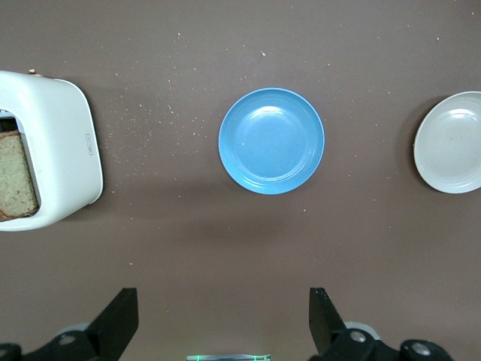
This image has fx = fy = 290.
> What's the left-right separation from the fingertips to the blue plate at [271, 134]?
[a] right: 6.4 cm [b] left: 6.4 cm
[a]
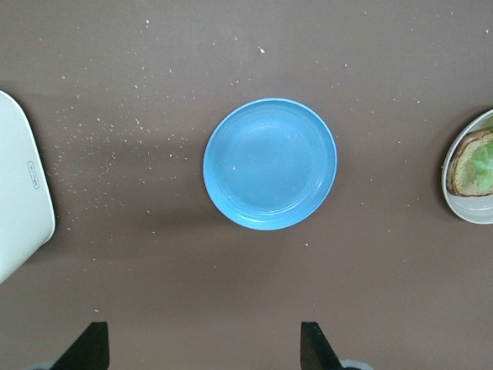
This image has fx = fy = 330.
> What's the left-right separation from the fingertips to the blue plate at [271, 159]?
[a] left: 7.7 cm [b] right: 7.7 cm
[b]
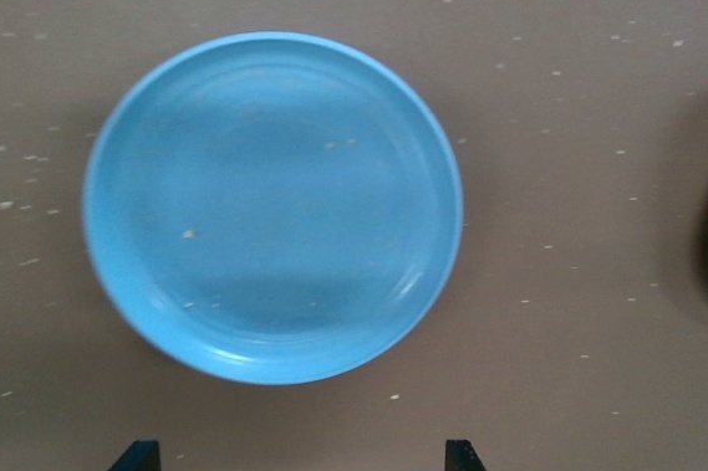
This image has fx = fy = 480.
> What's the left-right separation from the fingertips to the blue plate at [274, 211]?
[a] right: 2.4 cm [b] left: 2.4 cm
[b]
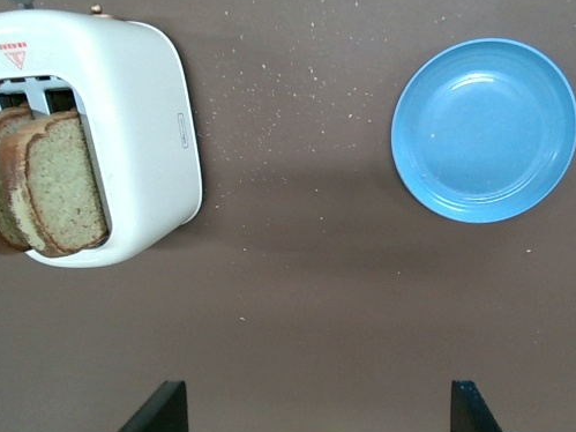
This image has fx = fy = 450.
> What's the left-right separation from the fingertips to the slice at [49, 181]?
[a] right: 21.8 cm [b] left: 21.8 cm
[b]
